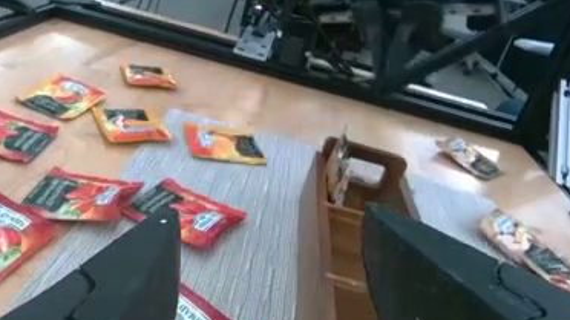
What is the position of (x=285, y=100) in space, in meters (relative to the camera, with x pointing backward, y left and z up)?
(-0.647, 0.001, 0.078)

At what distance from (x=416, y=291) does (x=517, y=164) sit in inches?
25.37

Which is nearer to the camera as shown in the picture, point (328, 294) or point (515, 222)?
point (328, 294)

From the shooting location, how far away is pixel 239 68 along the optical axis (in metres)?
0.714

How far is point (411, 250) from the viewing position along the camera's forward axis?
0.087 metres

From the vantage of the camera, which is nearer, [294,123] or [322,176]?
[322,176]

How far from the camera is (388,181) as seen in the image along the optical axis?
1.389ft

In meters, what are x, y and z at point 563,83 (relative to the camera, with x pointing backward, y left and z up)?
(-0.692, -0.361, 0.102)

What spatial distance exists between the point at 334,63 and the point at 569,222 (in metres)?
0.358

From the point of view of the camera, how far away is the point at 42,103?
1.487 ft

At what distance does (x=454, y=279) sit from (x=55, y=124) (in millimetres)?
425

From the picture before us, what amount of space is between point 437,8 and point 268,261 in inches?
11.45

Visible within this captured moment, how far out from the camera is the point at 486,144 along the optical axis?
27.73 inches

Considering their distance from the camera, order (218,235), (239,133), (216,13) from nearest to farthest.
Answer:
(218,235), (239,133), (216,13)

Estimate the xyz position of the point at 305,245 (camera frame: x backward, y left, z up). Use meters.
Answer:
(-0.353, -0.013, -0.059)

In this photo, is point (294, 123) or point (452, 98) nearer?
point (294, 123)

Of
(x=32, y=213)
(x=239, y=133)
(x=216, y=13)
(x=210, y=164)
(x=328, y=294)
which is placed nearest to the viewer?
(x=328, y=294)

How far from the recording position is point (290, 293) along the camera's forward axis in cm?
33.5

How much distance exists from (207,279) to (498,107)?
0.715 meters

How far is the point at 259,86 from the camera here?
670 mm

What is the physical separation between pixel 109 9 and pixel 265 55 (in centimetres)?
26.3

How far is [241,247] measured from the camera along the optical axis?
0.360 metres

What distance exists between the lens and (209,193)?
0.407 meters
